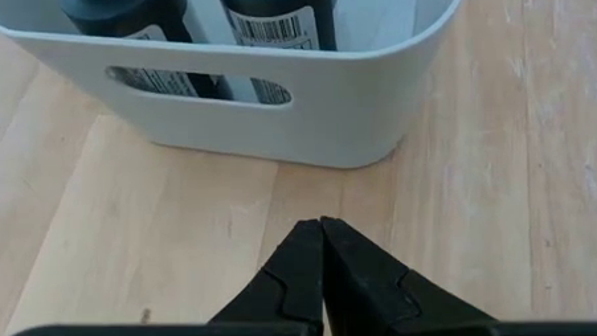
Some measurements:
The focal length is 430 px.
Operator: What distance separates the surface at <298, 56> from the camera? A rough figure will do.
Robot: 10 cm.
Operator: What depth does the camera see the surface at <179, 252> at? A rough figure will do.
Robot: 17 cm.
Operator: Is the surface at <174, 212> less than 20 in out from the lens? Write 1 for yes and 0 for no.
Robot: 1
